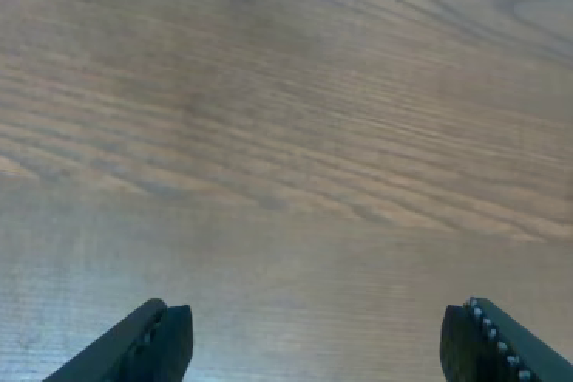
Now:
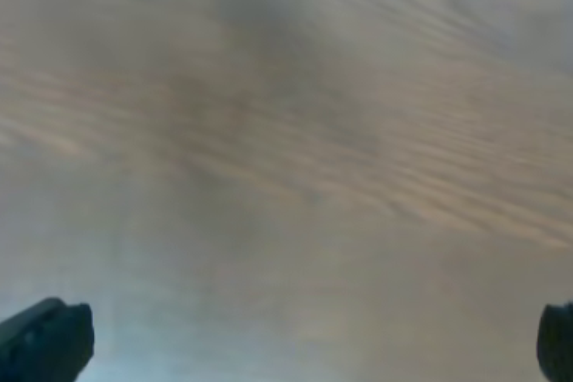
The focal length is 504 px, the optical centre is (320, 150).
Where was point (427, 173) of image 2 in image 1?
[392, 173]
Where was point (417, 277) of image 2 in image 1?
[383, 282]
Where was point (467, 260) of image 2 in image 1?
[434, 261]
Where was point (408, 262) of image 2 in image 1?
[373, 266]
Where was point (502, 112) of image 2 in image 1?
[471, 103]
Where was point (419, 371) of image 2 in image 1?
[385, 377]
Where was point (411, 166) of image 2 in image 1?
[376, 166]
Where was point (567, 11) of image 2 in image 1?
out of view
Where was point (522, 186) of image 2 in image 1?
[491, 181]
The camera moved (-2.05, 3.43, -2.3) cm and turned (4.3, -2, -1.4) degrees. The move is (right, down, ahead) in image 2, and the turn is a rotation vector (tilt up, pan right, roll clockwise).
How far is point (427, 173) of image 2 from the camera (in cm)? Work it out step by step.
In image 1: (392, 173)
Lens distortion: small
With the camera's turn undone = (392, 173) rotated by (-4.3, 2, 1.4) degrees = (410, 213)
Shift in y = 213 − 173 = 40 px
Pixels from centre = 213 − 150 = 63 px
Depth = (focal length × move down − pixels from centre × move ahead) / shift = (504 × 3.43 − 63 × (-2.3)) / 40 = (1728.72 − (-144.9)) / 40 = 1873.62 / 40 = 46.8 cm
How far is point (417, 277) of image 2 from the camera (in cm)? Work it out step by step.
In image 1: (383, 282)
Lens distortion: small
With the camera's turn undone = (383, 282) rotated by (-4.3, 2, 1.4) degrees = (399, 326)
Shift in y = 326 − 277 = 49 px
Pixels from centre = 326 − 150 = 176 px
Depth = (focal length × move down − pixels from centre × move ahead) / shift = (504 × 3.43 − 176 × (-2.3)) / 49 = (1728.72 − (-404.8)) / 49 = 2133.52 / 49 = 43.5 cm
